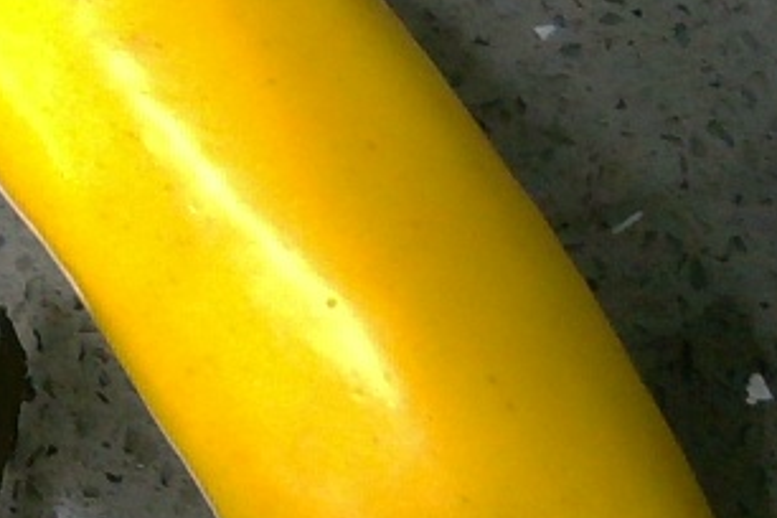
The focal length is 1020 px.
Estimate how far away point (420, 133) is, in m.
0.087
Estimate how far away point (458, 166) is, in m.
0.088
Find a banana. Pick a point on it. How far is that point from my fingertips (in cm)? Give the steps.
Where the fingertips would meet: at (397, 338), depth ≈ 10.0 cm
Banana: at (405, 405), depth ≈ 7.7 cm
Ahead = object depth − fingertip depth = 7.7 − 10.0 = -2.3 cm
Right of the fingertips ≈ -0.1 cm
Down from the fingertips ≈ 0.0 cm
Total distance = √(ahead² + right² + down²) = √((-2.3)² + (-0.1)² + 0.0²) = 2.3 cm
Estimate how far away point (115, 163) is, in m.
0.083
